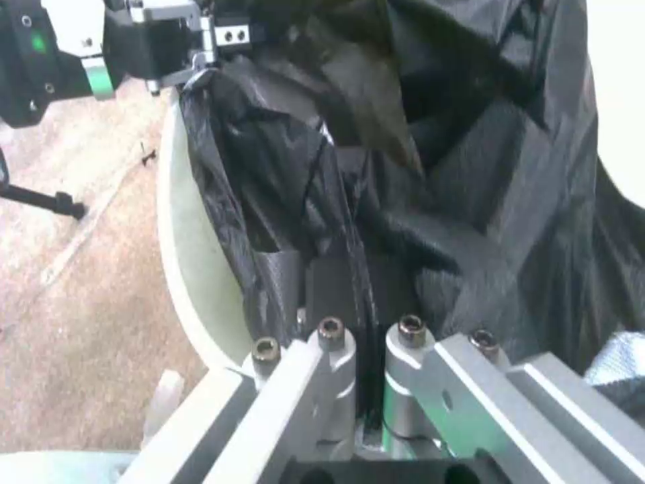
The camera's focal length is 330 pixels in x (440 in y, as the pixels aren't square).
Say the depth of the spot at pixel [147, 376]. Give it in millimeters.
About 574 millimeters.
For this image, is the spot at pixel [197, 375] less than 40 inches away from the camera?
Yes.
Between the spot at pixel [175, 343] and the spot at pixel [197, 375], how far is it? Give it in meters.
About 0.074 meters.
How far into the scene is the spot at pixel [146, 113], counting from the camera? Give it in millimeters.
About 885 millimeters.
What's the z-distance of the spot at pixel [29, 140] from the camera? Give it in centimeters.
About 95.2 centimeters.
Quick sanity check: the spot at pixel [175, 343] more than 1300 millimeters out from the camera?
No.
